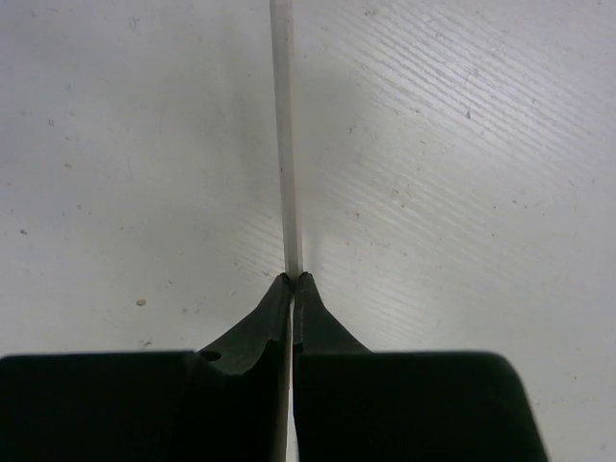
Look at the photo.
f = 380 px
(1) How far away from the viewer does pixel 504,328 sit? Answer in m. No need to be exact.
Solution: Around 0.19 metres.
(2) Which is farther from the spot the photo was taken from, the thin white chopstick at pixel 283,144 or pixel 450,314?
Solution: My answer is pixel 450,314.
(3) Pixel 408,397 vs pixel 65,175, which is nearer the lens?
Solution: Pixel 408,397.
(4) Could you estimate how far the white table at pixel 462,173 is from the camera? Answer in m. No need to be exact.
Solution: 0.17 metres or so.
